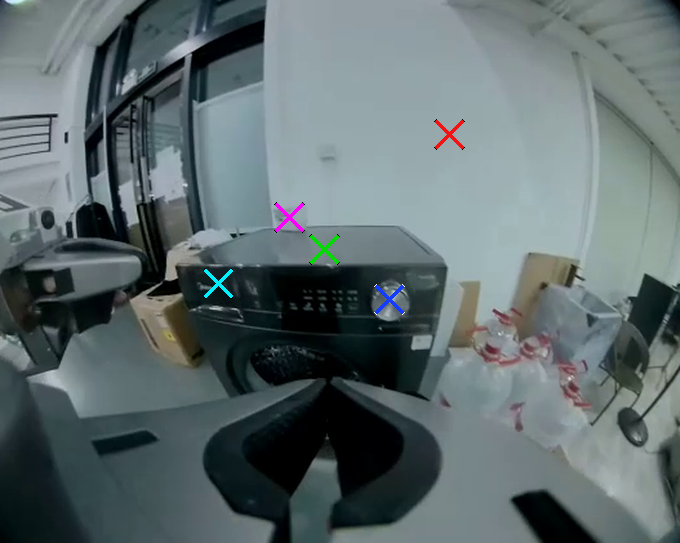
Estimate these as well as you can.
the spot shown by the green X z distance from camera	435 mm
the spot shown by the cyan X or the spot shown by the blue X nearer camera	the spot shown by the blue X
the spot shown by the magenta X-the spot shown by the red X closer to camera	the spot shown by the magenta X
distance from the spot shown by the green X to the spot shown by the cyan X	244 mm
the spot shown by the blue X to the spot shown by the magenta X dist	526 mm
